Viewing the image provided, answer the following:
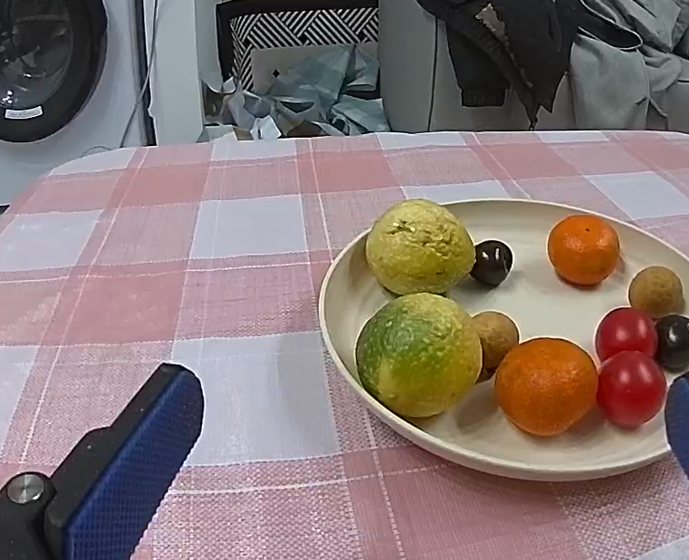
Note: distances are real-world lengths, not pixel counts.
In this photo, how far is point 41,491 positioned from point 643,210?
40.0 centimetres

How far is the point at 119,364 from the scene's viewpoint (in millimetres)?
249

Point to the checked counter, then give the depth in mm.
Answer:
(286, 547), 175 mm

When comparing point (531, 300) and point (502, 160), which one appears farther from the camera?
point (502, 160)

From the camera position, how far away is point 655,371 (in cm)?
19.0

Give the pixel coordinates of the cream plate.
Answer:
[567,457]

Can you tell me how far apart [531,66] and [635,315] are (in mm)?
893

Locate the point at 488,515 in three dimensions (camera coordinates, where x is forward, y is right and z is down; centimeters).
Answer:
(18.2, 4.8, 8.5)

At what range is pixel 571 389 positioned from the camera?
0.609 feet

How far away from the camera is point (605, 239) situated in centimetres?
26.9

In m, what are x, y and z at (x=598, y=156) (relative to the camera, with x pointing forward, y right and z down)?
(0.446, 0.222, -0.107)

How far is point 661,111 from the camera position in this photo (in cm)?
112.0

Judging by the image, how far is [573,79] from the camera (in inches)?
42.19

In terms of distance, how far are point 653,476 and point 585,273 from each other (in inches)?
4.79

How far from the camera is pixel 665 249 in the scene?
0.888 ft

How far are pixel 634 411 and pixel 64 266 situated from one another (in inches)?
12.45

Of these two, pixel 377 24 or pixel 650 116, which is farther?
pixel 377 24

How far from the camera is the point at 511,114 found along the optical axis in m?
1.057

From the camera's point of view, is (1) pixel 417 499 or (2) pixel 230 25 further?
(2) pixel 230 25
